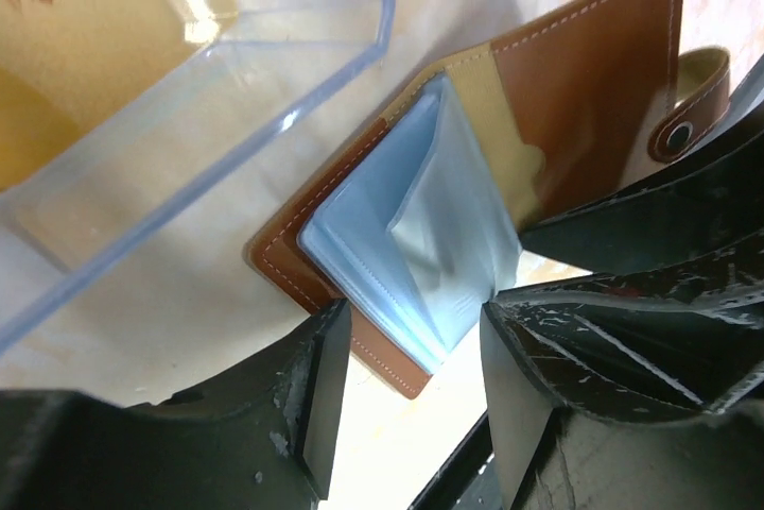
Euclidean distance to the brown cover at (587, 63) from fingertips (centimetres): 10.3
left/right shift for the card holder at (409, 236) (centimetres; count left as positive): 0.1
the card holder at (409, 236) approach depth from the fingertips (centimetres): 2.1
